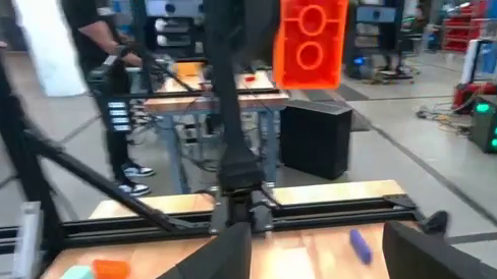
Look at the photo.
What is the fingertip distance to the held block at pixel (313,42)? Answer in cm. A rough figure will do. 11cm.
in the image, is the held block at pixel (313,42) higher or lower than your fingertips Higher.
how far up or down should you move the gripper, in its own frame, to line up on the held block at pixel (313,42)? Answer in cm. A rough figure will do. 6cm up.
